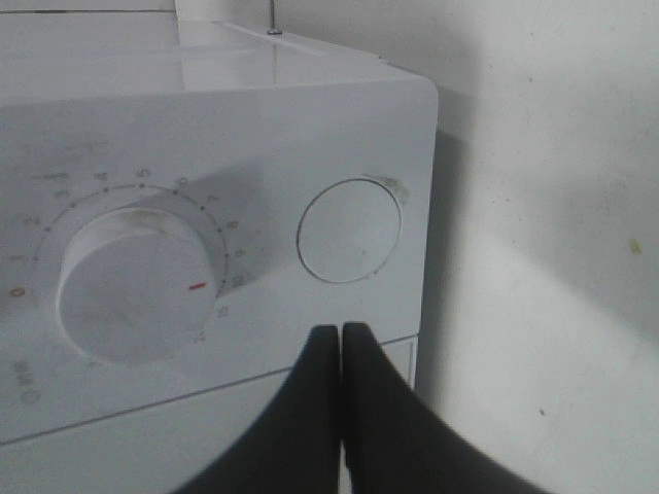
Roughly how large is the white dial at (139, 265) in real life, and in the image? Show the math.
Physical size ≈ 4.0 cm
Edge pixels: (126, 363), (148, 207)
Size in pixels = √((148 - 126)² + (363 - 207)²) = 158 px
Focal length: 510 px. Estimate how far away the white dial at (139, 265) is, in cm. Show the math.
Depth = focal length × physical size / size in pixels = 510 × 4.0 / 158 = 12.9 cm
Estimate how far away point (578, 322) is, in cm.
13.0
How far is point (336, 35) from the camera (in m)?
0.26
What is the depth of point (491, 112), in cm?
15.5
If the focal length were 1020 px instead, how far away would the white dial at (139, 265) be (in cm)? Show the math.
Depth = focal length × physical size / size in pixels = 1020 × 4.0 / 158 = 25.8 cm
